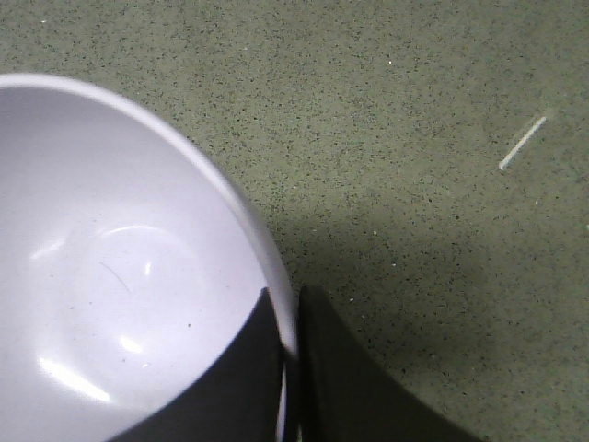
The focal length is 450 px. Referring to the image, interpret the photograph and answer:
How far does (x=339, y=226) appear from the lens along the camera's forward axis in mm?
397

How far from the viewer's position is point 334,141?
0.427 metres

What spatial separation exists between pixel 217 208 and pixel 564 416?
0.343 m

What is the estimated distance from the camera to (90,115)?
0.434ft

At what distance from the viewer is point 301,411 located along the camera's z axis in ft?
0.332

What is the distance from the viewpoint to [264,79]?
451 millimetres

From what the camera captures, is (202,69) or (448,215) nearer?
(448,215)

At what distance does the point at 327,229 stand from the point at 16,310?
266 mm

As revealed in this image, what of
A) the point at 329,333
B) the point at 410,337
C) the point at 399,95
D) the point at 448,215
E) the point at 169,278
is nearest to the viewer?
the point at 329,333

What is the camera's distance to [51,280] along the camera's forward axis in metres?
0.166

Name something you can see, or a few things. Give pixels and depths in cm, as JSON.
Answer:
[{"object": "bowl", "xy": [121, 275], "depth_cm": 16.5}]

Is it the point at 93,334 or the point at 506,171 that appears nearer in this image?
the point at 93,334

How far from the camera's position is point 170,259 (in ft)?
0.526

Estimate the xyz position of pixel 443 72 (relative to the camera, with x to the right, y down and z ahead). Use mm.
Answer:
(149, -134, 457)

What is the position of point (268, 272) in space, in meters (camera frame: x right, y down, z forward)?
(-0.006, 0.015, 0.107)

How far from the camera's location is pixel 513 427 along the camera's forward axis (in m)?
0.342

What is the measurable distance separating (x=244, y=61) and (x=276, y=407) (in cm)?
42.9

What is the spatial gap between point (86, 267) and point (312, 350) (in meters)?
0.112
